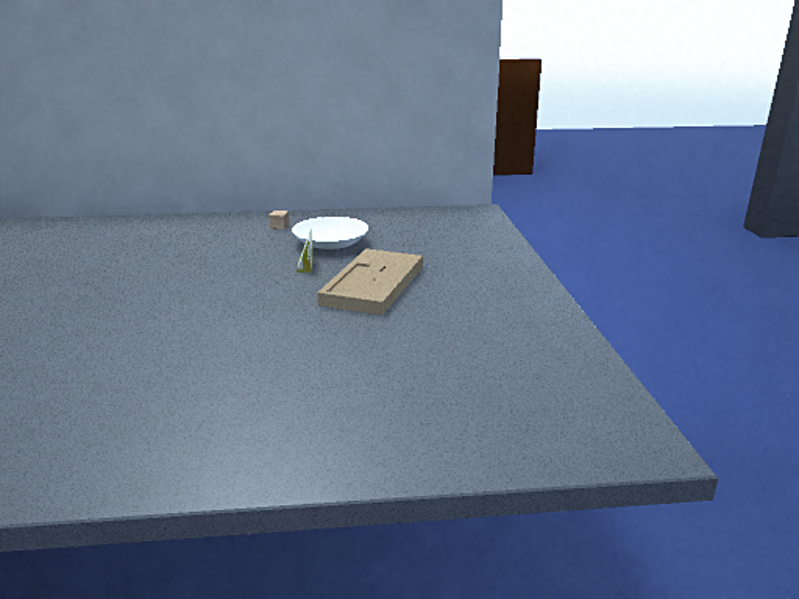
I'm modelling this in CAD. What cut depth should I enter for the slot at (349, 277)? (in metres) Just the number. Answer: 0.005
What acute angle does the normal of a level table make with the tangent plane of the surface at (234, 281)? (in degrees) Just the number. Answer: 90
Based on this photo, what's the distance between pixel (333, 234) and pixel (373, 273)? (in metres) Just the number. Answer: 0.244
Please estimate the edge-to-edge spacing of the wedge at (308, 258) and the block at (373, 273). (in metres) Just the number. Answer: 0.065
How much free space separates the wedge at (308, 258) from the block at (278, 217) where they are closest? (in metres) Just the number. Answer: 0.163
